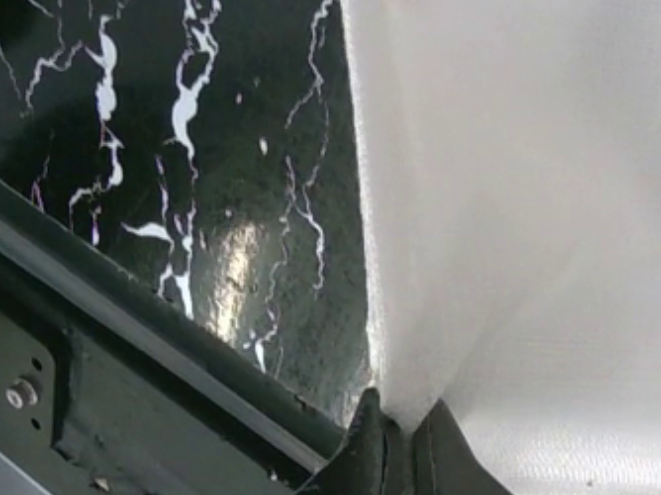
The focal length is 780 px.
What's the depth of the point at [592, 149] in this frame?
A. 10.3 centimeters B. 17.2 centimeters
B
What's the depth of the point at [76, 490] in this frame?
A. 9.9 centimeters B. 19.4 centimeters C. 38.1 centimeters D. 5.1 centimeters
C
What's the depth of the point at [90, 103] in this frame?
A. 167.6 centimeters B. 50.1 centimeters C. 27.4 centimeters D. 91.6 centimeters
C
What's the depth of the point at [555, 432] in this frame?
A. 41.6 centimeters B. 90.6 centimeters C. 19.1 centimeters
C
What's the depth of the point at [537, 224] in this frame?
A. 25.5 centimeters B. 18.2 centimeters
B
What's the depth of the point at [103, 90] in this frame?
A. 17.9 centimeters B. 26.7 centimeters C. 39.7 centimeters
B
